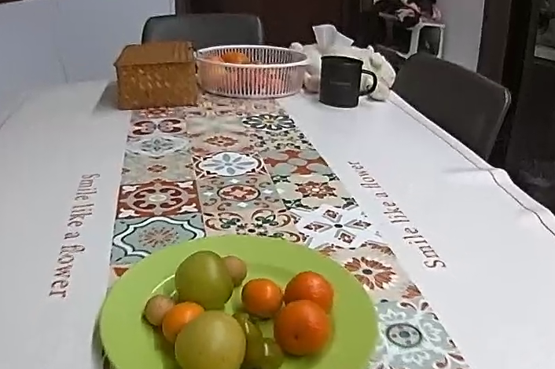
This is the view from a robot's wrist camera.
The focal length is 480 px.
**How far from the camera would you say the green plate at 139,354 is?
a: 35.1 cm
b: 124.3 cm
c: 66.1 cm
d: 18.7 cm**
a

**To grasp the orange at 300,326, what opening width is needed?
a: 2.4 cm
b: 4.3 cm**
b

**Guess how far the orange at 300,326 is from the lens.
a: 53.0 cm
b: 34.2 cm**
b

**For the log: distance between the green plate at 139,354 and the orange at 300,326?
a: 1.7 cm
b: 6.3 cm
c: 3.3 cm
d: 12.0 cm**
d

